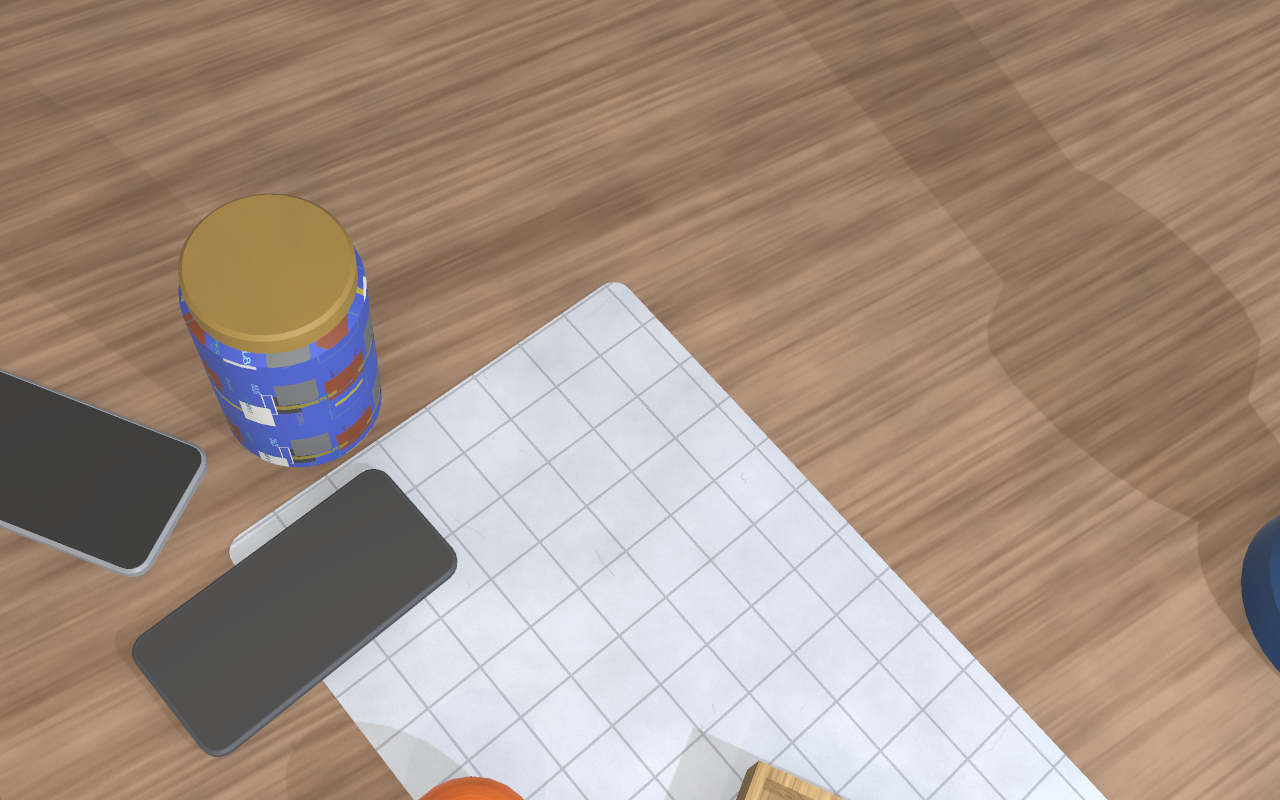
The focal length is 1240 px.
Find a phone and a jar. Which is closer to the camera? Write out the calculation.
Phone: at (293, 611), depth ≈ 60.2 cm
Jar: at (282, 327), depth ≈ 52.2 cm
Depths: 52.2 < 60.2
Closer to the camera: jar
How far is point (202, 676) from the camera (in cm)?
58.4
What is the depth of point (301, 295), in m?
0.53
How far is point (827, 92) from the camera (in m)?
0.80
